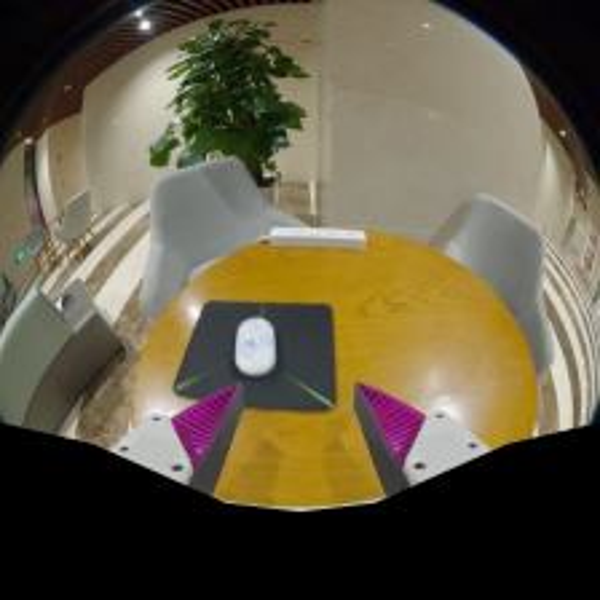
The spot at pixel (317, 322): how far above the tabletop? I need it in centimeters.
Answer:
Its height is 0.0 cm.
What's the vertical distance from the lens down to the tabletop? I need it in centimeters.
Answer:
It's 31.4 cm up.
